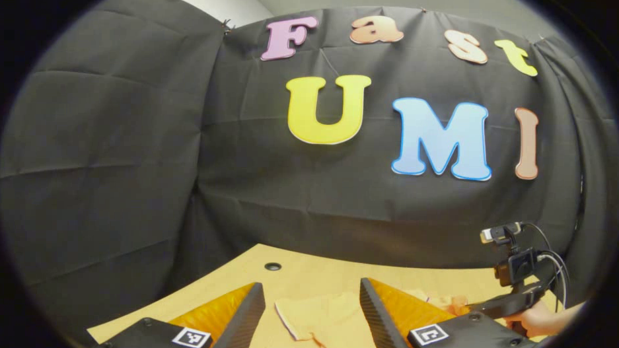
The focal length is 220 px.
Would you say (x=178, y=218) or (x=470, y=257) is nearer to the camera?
(x=470, y=257)

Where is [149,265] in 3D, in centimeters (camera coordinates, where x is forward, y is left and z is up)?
(72.5, 79.3, -48.8)

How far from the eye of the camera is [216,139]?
1.05 meters

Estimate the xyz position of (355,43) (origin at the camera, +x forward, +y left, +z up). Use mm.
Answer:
(891, -237, 784)

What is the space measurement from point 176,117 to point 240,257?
91.2 centimetres

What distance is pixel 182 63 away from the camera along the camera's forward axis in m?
0.97

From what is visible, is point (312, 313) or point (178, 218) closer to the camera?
point (312, 313)

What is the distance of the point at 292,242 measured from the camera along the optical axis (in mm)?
828

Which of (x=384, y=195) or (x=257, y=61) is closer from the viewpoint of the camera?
(x=384, y=195)

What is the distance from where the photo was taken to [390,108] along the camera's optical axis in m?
0.78

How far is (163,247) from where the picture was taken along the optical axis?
0.82 m

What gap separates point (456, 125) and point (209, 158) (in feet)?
3.86

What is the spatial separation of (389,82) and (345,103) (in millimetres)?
232

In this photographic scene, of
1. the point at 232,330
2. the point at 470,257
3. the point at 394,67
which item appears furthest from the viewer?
the point at 394,67

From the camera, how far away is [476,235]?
598 mm

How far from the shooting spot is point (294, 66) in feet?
3.24

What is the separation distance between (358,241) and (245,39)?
1.55m

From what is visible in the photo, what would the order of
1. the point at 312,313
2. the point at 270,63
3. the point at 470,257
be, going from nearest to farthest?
the point at 312,313
the point at 470,257
the point at 270,63

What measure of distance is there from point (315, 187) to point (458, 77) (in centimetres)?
88.4

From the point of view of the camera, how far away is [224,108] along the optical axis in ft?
3.51

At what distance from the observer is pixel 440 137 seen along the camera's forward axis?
69.4cm

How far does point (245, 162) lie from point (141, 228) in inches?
25.30

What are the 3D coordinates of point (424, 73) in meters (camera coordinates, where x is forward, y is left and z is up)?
(0.749, -0.509, 0.524)
